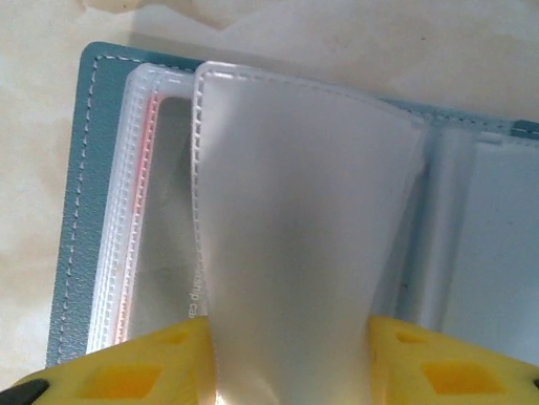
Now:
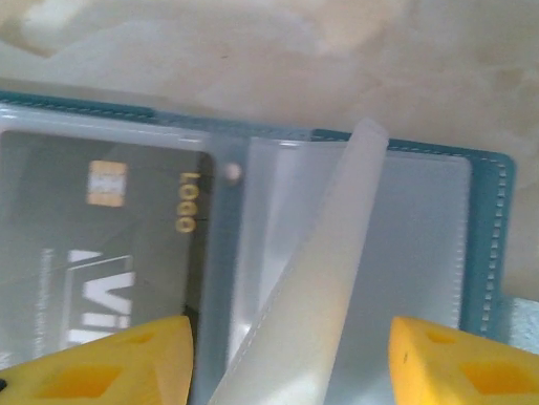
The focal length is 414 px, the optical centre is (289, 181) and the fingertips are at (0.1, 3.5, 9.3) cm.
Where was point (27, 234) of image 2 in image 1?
[186, 214]
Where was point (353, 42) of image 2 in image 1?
out of view
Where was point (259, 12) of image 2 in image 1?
out of view
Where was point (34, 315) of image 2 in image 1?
[187, 305]
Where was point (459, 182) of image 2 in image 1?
out of view
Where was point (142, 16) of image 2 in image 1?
out of view
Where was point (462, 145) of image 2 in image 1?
out of view
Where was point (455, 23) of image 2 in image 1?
out of view
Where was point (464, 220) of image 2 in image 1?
out of view
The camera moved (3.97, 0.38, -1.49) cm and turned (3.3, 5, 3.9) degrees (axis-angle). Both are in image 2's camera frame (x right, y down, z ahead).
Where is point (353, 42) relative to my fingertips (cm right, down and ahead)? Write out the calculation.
Same point in image 1: out of view, so can't triangulate
Estimated depth ≈ 11.9 cm
Right of the camera = (x − centre x) × depth ÷ focal length = (353 − 289) × 11.9 ÷ 414 = 1.8 cm
Down from the camera = (y − centre y) × depth ÷ focal length = (42 − 181) × 11.9 ÷ 414 = -4.0 cm
From the fingertips = (right, down, depth) − fingertips = (1.8, -4.0, 11.9) − (0.1, 3.5, 9.3) = (1.7, -7.5, 2.6) cm
Would closing now pinch that exact spot? no
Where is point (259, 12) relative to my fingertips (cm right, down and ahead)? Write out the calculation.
Same point in image 1: out of view, so can't triangulate
Estimated depth ≈ 11.8 cm
Right of the camera = (x − centre x) × depth ÷ focal length = (259 − 289) × 11.8 ÷ 414 = -0.9 cm
Down from the camera = (y − centre y) × depth ÷ focal length = (12 − 181) × 11.8 ÷ 414 = -4.8 cm
From the fingertips = (right, down, depth) − fingertips = (-0.9, -4.8, 11.8) − (0.1, 3.5, 9.3) = (-1.0, -8.3, 2.5) cm
Would closing now pinch that exact spot? no
